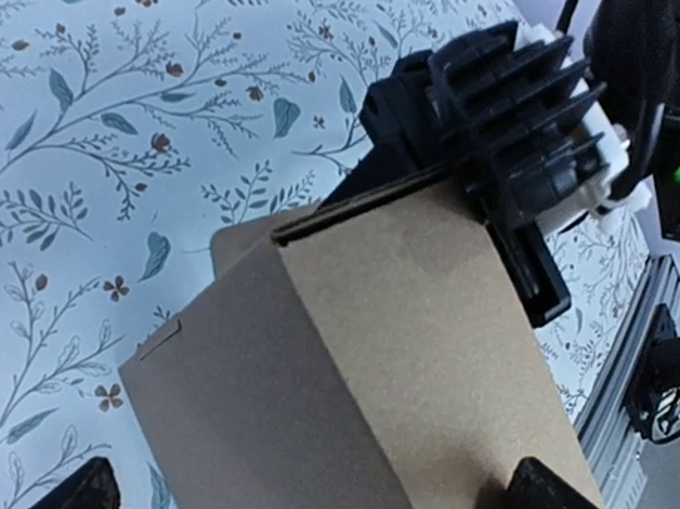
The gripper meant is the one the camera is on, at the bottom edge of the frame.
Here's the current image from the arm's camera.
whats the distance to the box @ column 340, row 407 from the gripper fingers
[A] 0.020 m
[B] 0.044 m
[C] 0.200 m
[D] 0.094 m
[A]
